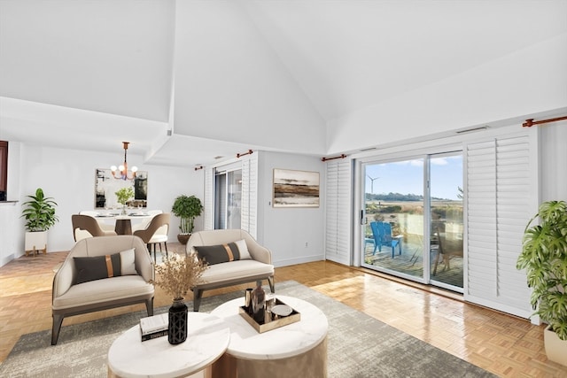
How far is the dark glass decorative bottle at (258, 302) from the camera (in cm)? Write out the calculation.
Opposite edges: (259, 281), (257, 322)
Actual span ≈ 32.8 cm
Apparent span = sqrt((259 - 257)^2 + (322 - 281)^2) = 41 px
Focal length ≈ 270 px
Distance = focal length * actual span / apparent span = 270 * 32.8 / 41 = 216.0 cm
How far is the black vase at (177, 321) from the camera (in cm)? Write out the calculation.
Opposite edges: (178, 298), (177, 344)
Actual span ≈ 30.0 cm
Apparent span = sqrt((178 - 177)^2 + (344 - 298)^2) = 46 px
Distance = focal length * actual span / apparent span = 270 * 30.0 / 46 = 176.1 cm
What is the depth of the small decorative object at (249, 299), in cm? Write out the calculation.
Opposite edges: (249, 288), (248, 312)
Actual span ≈ 20.8 cm
Apparent span = sqrt((249 - 248)^2 + (312 - 288)^2) = 24 px
Distance = focal length * actual span / apparent span = 270 * 20.8 / 24 = 234.0 cm
